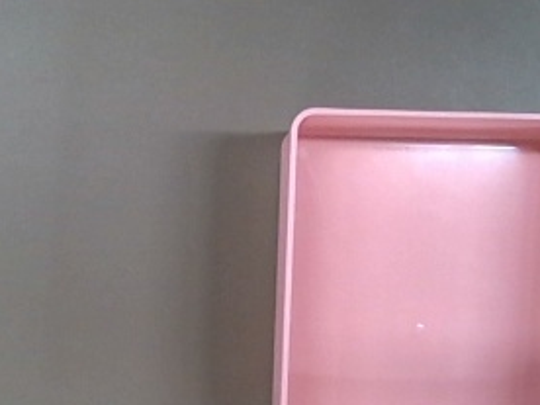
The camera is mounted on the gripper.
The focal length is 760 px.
depth of the salmon-pink bin @ <464, 345>
Options: 62.0 cm | 119.3 cm
Answer: 62.0 cm
Estimate the real-world distance between the salmon-pink bin @ <464, 345> and the spot at <249, 75>.
Options: 59.5 cm | 27.3 cm | 40.3 cm | 18.5 cm
Answer: 27.3 cm
What's the z-distance of the spot at <497, 222> from the camera?
Options: 61.9 cm | 113.5 cm
Answer: 61.9 cm
How far is the spot at <345, 255> located from the spot at <233, 302>?
Options: 9.4 cm | 13.8 cm
Answer: 9.4 cm
Depth estimate for the spot at <249, 75>, please.
Options: 110.8 cm | 30.9 cm | 58.5 cm
Answer: 58.5 cm
How far back from the lens is the spot at <359, 247>?
Options: 8.7 cm | 31.6 cm | 60.4 cm | 16.6 cm
Answer: 60.4 cm
What's the straight distance from the spot at <96, 390> over to the spot at <497, 222>?
Options: 34.2 cm | 8.9 cm | 17.5 cm
Answer: 34.2 cm
